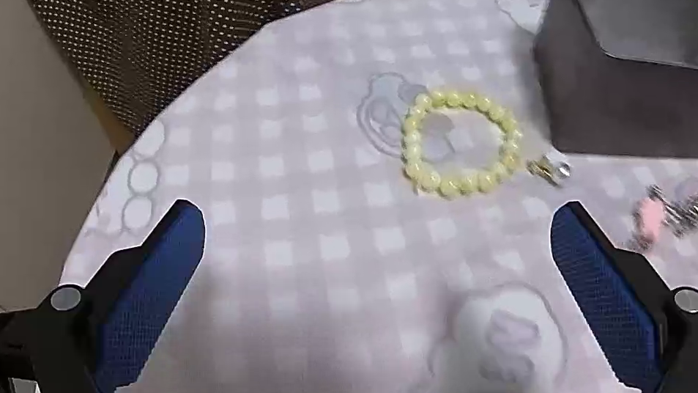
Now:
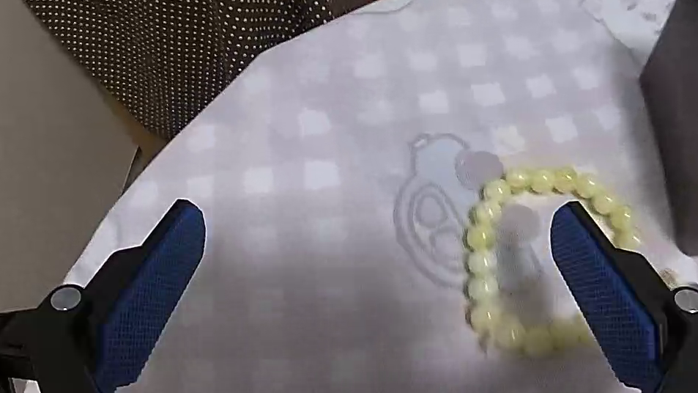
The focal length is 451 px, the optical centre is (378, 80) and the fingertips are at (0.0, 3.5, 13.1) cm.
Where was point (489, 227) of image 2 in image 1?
[418, 120]
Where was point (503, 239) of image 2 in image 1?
[428, 129]
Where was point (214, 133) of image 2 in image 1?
[237, 70]
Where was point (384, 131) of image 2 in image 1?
[351, 68]
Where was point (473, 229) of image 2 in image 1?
[406, 120]
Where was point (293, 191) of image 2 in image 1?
[291, 101]
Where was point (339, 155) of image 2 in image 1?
[321, 81]
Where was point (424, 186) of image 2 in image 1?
[376, 100]
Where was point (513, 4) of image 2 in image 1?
[443, 0]
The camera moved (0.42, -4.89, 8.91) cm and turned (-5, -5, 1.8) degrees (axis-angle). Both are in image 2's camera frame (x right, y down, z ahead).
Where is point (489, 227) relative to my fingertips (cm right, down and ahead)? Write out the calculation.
In image 1: (418, 120)
Lens distortion: small
Without the rotation = (418, 120) rotated by (5, 5, -1.8) degrees = (458, 79)
Parallax in y = 79 − 227 = -148 px
Pixels from centre = 79 − 80 = -1 px
Depth = (focal length × move down − pixels from centre × move ahead) ÷ parallax = (451 × (-4.89) − (-1) × 8.91) ÷ (-148) = (-2205.39 − (-8.91)) ÷ (-148) = -2196.48 ÷ (-148) = 14.8 cm
Right of the camera ≈ 3.9 cm
Down from the camera ≈ 5.2 cm
Offset = (right, down, depth) − fingertips = (3.9, 5.2, 14.8) − (0.0, 3.5, 13.1) = (3.9, 1.7, 1.7) cm
Between the fingers? no
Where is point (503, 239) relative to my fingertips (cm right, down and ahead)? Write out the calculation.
In image 1: (428, 129)
Lens distortion: too large to triangulate
Depth ≈ 14.1 cm
Right of the camera ≈ 4.2 cm
Down from the camera ≈ 5.4 cm
Offset = (right, down, depth) − fingertips = (4.2, 5.4, 14.1) − (0.0, 3.5, 13.1) = (4.2, 1.9, 1.0) cm
Between the fingers? no
